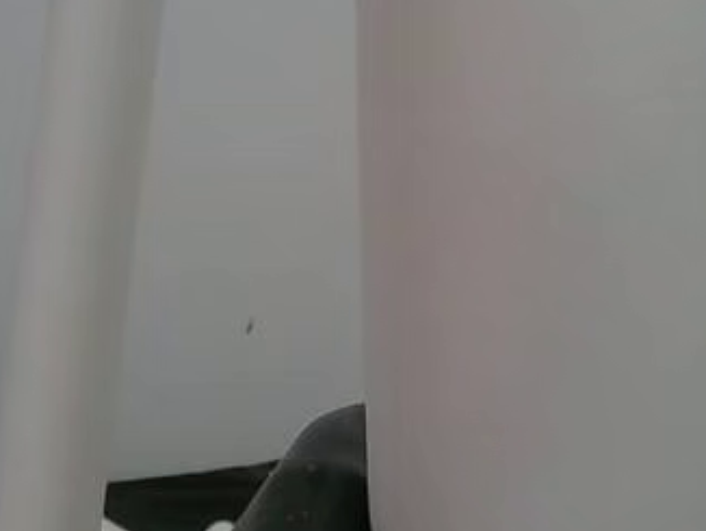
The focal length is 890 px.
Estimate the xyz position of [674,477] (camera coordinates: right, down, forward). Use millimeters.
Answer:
(23, 15, 58)

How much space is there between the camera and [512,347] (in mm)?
59

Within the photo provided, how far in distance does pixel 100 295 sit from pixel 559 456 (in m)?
0.26

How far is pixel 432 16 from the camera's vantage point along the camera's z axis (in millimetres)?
62

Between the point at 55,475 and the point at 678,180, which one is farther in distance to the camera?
the point at 55,475

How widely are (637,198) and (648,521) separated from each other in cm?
2.2

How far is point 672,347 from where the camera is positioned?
0.06 meters

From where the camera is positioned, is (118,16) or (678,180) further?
(118,16)

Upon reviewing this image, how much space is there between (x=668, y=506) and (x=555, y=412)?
11 mm

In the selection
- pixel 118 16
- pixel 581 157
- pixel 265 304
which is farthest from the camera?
pixel 265 304

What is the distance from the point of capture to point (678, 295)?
5.9 cm

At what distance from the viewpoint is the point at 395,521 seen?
64 mm

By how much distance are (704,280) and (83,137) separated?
0.848 feet

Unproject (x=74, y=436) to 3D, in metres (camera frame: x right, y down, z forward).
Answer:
(-0.096, 0.060, 0.313)

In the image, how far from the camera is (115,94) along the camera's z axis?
0.943 ft

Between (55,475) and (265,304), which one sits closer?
(55,475)

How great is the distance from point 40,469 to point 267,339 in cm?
33.9

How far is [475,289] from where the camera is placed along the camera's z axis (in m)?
0.06

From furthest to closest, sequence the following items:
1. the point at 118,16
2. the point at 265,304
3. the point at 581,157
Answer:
1. the point at 265,304
2. the point at 118,16
3. the point at 581,157

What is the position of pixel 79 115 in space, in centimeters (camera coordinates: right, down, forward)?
(-8.5, -4.6, 29.0)

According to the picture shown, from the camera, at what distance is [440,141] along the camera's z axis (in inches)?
2.43

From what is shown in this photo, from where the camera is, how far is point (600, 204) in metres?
0.06
